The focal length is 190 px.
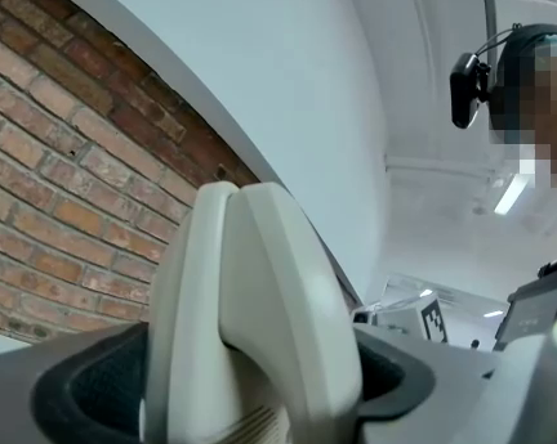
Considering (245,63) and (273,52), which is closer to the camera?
(245,63)

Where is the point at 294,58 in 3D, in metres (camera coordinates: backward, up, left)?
(-0.525, 0.516, -0.069)

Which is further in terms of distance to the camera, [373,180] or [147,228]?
[373,180]

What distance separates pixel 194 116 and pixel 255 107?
0.539 feet

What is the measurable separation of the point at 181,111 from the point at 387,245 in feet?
11.391

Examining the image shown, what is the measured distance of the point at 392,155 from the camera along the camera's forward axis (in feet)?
6.455

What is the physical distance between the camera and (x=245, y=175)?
24.68 inches

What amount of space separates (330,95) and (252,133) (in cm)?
53.1

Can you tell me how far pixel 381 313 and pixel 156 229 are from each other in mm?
472

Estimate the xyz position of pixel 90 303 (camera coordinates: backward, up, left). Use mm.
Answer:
(-293, -183, 415)

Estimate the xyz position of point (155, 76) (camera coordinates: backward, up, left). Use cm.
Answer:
(-34.0, 35.0, 27.1)

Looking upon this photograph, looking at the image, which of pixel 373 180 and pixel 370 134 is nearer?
pixel 370 134

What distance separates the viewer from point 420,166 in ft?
5.971

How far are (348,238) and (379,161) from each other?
944 millimetres

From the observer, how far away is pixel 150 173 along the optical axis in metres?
0.382

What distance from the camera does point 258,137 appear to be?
1.494 feet

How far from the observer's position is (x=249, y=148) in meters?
0.475

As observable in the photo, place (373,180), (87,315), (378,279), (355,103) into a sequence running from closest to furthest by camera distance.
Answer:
1. (87,315)
2. (355,103)
3. (373,180)
4. (378,279)

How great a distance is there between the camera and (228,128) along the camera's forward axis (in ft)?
1.396

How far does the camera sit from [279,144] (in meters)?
0.525

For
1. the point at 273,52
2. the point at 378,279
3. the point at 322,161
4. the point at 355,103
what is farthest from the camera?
the point at 378,279

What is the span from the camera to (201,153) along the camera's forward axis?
48.4 cm

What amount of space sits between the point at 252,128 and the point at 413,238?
339.5cm
